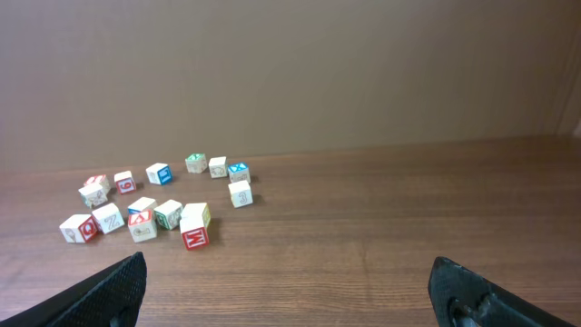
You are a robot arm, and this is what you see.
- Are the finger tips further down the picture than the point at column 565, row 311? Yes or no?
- No
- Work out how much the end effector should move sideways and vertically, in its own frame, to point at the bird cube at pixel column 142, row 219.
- Left: 8.1 inches, down: 6.7 inches
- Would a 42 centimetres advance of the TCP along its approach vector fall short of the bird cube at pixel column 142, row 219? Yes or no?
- No
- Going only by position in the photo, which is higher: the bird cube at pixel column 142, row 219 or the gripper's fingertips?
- The bird cube at pixel column 142, row 219
